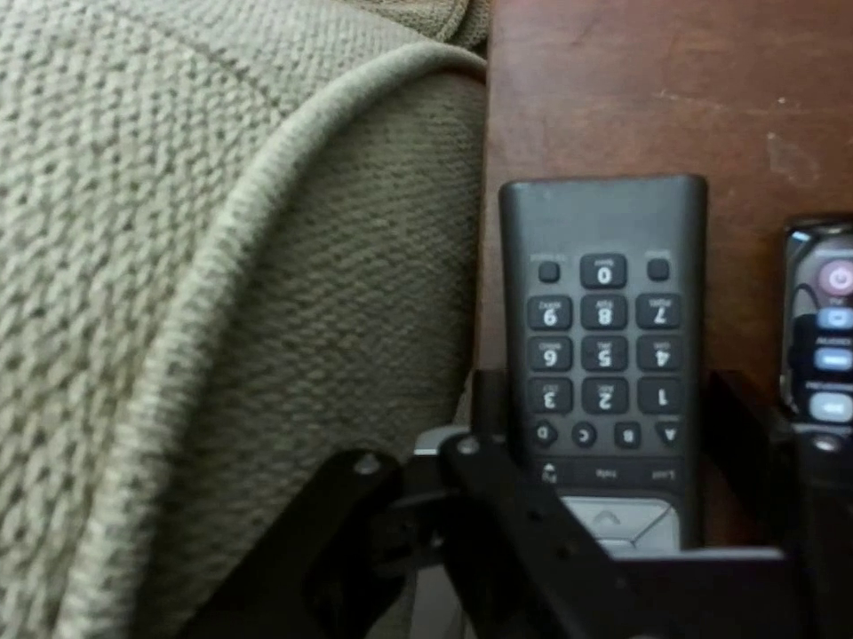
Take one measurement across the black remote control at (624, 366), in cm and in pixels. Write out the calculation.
True size ≈ 4.4 cm
Opposite edges: (509, 371), (700, 364)
Apparent size = sqrt((700 - 509)^2 + (371 - 364)^2) = 191 px
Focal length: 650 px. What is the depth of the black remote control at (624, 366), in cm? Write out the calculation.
Depth = focal length * true size / apparent size = 650 * 4.4 / 191 = 15.0 cm
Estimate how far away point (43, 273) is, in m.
0.091
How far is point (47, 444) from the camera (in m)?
0.085
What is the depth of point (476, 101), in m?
0.210
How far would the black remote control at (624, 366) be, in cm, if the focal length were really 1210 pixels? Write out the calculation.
Depth = focal length * true size / apparent size = 1210 * 4.4 / 191 = 27.9 cm
